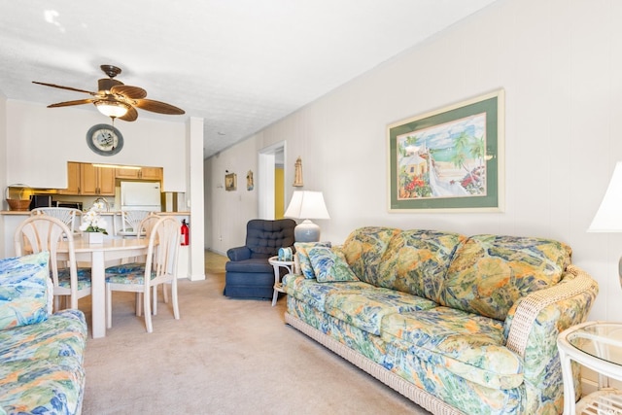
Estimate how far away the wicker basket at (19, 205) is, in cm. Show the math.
Opposite edges: (6, 201), (30, 202)
True size: about 30.7 cm
Apparent size = sqrt((30 - 6)^2 + (202 - 201)^2) = 24 px
Focal length: about 340 px
Depth = focal length * true size / apparent size = 340 * 30.7 / 24 = 434.9 cm
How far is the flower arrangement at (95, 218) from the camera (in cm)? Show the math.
Opposite edges: (96, 202), (96, 232)
True size: about 28.3 cm
Apparent size = 232 - 202 = 30 px
Depth = focal length * true size / apparent size = 340 * 28.3 / 30 = 320.7 cm
